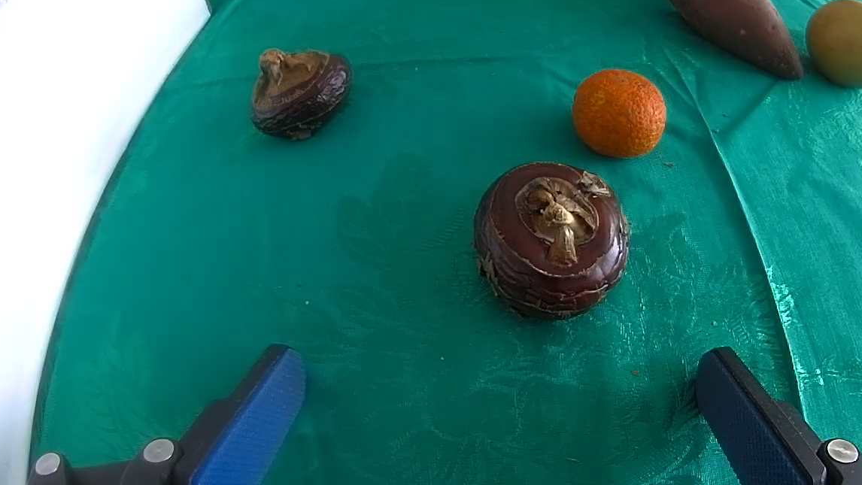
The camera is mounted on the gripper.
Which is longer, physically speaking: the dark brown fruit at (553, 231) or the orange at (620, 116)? the dark brown fruit
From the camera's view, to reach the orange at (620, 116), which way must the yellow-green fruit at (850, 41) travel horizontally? left
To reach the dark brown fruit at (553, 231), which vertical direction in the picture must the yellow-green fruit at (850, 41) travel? down
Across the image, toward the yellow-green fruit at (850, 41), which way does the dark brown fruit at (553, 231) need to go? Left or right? right
